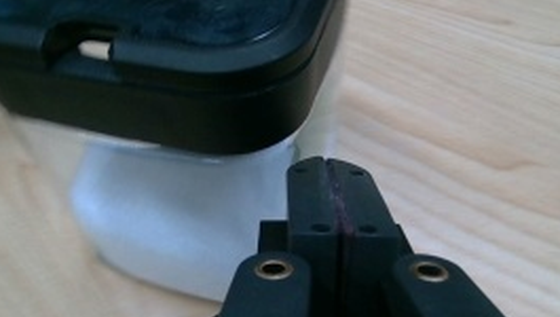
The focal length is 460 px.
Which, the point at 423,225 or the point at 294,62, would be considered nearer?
the point at 294,62

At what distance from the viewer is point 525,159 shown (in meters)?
0.176

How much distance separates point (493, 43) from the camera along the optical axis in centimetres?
23.3

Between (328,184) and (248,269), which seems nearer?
(248,269)

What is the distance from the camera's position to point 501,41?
0.767ft

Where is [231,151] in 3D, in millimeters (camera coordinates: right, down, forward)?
(-9, -1, 89)

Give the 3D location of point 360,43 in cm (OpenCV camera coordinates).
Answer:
(4.1, -5.8, 23.5)

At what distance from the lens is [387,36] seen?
9.38 inches

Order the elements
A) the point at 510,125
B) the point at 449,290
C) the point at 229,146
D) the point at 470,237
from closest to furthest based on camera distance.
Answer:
the point at 449,290, the point at 229,146, the point at 470,237, the point at 510,125

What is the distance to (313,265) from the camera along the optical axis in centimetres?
7.8

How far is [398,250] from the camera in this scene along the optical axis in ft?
0.253

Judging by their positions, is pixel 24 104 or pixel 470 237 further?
pixel 470 237

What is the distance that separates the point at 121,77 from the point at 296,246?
4.3cm

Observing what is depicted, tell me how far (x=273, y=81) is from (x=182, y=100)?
16 mm

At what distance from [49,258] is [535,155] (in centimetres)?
18.1

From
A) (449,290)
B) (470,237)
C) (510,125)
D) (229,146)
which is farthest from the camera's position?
(510,125)

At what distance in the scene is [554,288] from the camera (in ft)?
0.450

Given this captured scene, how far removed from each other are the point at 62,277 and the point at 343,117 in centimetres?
12.2

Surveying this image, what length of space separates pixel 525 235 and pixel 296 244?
10.9 centimetres

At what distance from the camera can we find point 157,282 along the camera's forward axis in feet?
0.456

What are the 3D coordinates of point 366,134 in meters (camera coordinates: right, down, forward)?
(0.035, -0.010, 0.188)

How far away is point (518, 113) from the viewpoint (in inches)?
7.67

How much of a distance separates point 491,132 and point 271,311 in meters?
0.156
